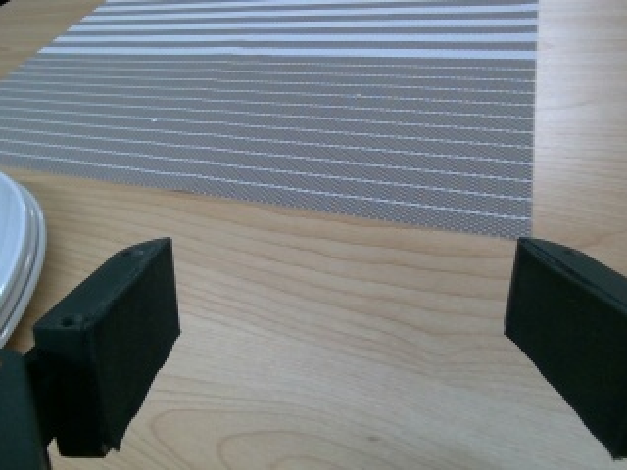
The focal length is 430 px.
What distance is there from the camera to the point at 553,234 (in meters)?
0.189

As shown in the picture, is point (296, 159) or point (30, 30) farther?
point (30, 30)

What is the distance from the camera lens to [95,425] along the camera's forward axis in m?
0.064

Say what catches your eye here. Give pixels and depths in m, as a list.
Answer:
- placemat [285, 108]: 0.283 m

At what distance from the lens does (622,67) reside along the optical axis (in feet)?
0.832

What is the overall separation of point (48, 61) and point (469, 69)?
0.380m

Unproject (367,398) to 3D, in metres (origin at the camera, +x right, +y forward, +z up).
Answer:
(0.020, 0.156, -0.060)

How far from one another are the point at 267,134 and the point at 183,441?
7.09 inches

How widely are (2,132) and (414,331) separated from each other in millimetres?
344

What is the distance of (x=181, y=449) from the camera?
15.5cm

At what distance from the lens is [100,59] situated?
15.03 inches

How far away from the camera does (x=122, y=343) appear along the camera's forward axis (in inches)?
2.76

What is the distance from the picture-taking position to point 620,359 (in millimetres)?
66

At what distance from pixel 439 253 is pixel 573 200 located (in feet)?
0.224

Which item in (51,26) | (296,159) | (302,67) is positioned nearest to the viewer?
(296,159)

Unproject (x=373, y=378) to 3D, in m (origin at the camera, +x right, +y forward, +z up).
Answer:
(0.022, 0.160, -0.054)

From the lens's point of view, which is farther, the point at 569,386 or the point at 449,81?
the point at 449,81

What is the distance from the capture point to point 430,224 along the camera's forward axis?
202 millimetres
